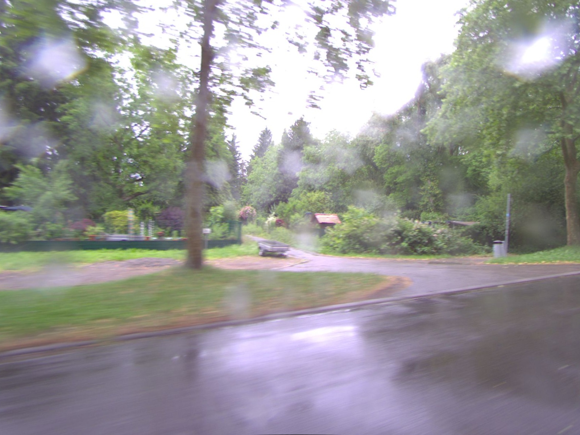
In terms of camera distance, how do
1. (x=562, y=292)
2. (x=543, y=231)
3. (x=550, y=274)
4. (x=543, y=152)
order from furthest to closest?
1. (x=543, y=231)
2. (x=543, y=152)
3. (x=562, y=292)
4. (x=550, y=274)

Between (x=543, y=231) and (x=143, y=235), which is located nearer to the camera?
(x=143, y=235)

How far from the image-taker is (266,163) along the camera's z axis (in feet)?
257

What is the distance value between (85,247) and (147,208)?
965 inches

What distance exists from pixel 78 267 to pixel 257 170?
61.3 metres

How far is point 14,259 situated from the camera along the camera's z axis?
1598 cm

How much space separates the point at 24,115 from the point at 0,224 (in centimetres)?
1161

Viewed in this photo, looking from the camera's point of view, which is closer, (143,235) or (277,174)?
(143,235)

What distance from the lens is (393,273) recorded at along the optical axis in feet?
32.3

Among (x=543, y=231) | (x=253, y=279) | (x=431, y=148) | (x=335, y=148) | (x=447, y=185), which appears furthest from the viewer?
(x=335, y=148)

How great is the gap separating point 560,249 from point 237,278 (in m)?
14.7

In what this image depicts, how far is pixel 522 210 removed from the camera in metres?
23.0

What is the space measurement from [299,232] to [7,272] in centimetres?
2039

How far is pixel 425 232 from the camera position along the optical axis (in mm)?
22699

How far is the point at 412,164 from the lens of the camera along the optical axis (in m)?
47.9

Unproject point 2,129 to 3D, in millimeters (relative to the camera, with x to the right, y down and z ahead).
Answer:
(-21087, -6217, 26809)

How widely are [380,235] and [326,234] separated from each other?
4.68 meters

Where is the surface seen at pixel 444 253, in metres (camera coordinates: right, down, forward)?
(9.20, 2.04, 20.97)

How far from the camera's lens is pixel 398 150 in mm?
51652

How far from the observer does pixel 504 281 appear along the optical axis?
27.4ft

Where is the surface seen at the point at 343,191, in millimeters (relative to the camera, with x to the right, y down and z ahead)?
(9315, -4393, 62306)

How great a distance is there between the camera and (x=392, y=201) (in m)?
47.4

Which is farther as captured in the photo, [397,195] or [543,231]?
[397,195]
